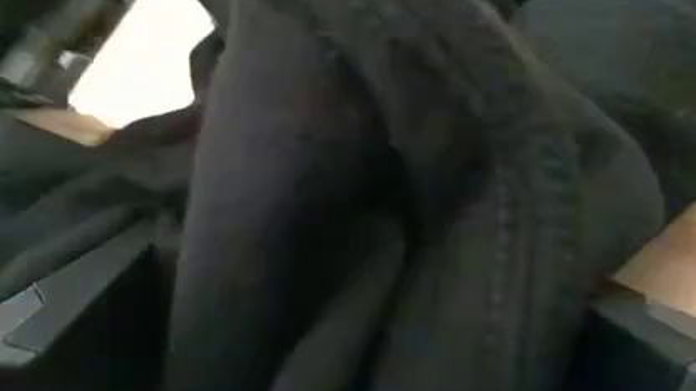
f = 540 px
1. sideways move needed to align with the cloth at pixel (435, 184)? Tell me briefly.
Close to 12 mm to the right.
